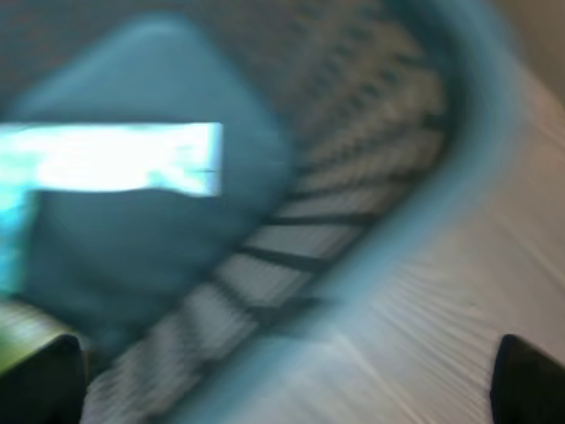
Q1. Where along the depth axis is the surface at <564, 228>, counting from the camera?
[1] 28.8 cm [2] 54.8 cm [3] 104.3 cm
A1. 2

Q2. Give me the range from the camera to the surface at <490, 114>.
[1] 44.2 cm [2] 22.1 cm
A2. 2

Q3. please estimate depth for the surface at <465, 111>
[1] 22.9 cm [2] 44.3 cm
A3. 1

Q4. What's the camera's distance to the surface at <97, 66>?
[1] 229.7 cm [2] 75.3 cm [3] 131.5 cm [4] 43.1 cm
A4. 4

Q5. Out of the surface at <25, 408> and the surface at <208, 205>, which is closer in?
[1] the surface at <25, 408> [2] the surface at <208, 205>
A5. 1

